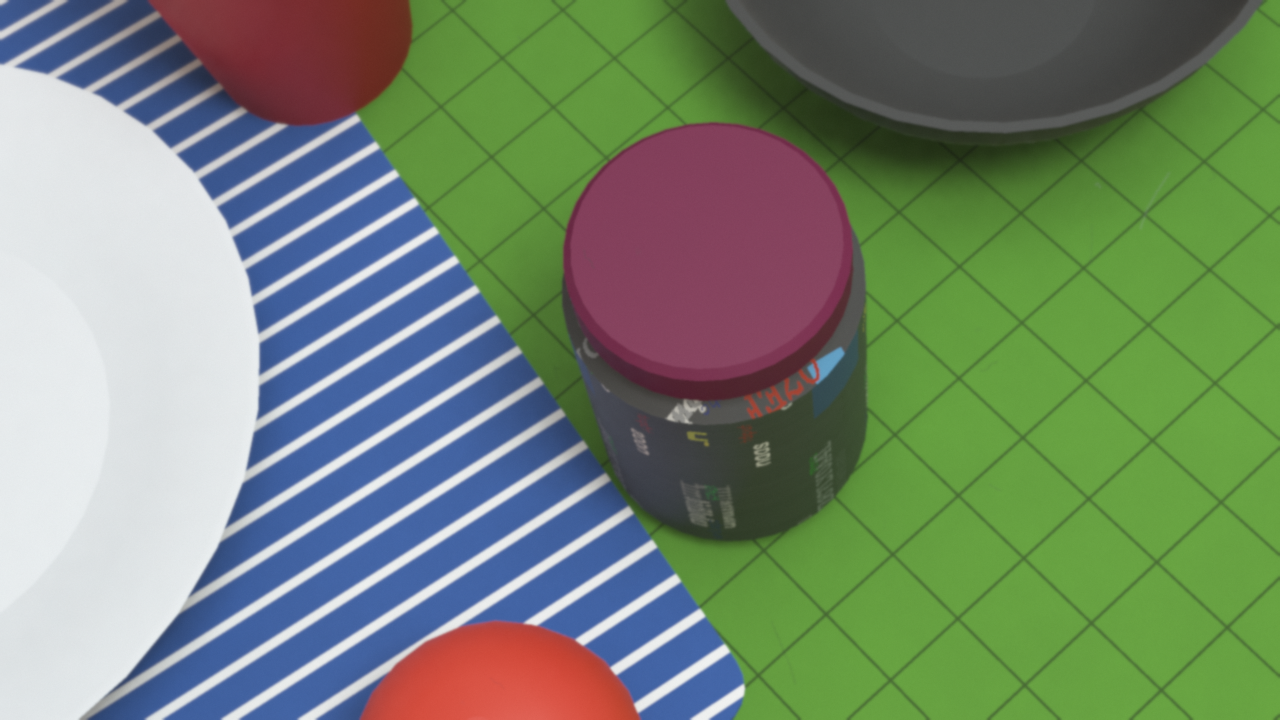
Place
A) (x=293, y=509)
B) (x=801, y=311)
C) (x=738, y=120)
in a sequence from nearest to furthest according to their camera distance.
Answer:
(x=801, y=311) → (x=293, y=509) → (x=738, y=120)

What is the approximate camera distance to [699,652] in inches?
20.84

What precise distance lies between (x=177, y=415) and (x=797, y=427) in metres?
0.179

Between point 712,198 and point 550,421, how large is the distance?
0.381ft

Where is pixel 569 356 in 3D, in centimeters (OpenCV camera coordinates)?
(-1.9, -0.1, 56.9)

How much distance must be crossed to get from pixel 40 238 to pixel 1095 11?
0.307 meters

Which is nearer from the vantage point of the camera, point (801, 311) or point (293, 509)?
point (801, 311)

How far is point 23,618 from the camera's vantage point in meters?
0.545

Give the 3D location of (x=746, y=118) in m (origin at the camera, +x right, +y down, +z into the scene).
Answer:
(0.030, -0.069, 0.593)

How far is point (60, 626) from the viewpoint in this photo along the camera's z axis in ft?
1.768

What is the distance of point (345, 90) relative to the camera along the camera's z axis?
0.592 metres

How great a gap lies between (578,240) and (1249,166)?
8.34 inches

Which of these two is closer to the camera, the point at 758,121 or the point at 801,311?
the point at 801,311

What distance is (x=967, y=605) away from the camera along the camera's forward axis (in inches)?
20.80

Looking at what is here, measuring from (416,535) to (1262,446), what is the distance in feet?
0.728

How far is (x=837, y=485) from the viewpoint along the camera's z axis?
0.533 m

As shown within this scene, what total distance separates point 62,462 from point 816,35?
0.240 meters

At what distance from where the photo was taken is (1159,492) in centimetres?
53.5

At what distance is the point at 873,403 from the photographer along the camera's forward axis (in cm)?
55.4

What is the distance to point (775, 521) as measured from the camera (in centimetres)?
52.6

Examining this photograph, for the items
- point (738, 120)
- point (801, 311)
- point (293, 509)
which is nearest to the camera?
point (801, 311)

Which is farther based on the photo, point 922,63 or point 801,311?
point 922,63

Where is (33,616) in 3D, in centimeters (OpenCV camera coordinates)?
(-15.9, 6.7, 54.5)
